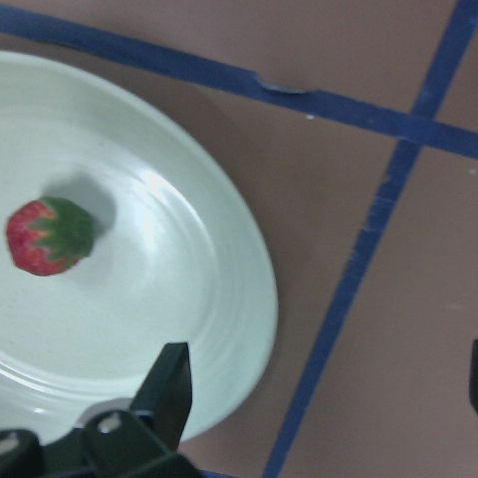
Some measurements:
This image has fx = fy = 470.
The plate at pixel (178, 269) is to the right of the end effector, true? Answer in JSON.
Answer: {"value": false}
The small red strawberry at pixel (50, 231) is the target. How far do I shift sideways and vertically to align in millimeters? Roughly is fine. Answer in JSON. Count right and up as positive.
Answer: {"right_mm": -105, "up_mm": 36}
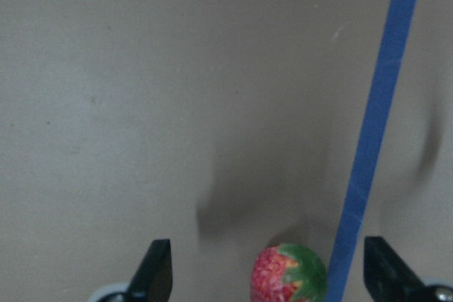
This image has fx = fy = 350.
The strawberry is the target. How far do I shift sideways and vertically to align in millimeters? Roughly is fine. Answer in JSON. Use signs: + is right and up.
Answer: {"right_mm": 8, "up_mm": -3}
